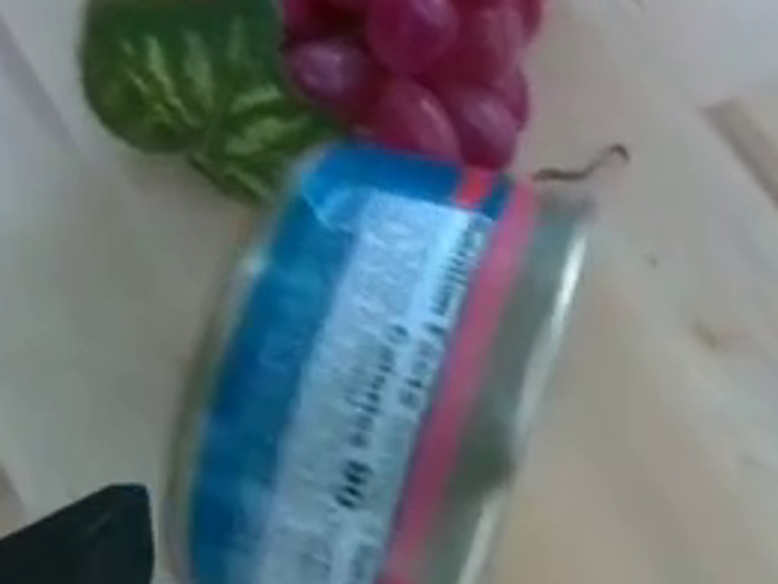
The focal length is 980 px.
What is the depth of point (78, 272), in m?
0.21
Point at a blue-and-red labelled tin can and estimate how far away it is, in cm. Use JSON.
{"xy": [365, 406], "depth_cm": 12.2}
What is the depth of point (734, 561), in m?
0.20
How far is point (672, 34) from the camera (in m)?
0.24
